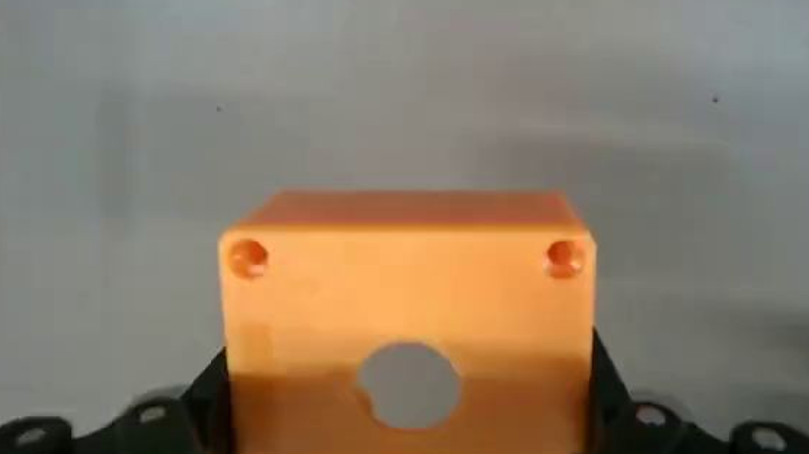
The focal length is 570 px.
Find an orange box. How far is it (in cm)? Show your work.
Location: (335, 275)
Opposite edges: (227, 344), (591, 344)
Size in the image = 591 - 227 = 364 px
Real size ≈ 7.5 cm
Distance = focal length · real size / size in the image = 570 · 7.5 / 364 = 11.7 cm
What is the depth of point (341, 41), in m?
0.334
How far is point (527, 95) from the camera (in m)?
0.342
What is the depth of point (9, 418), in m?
0.385
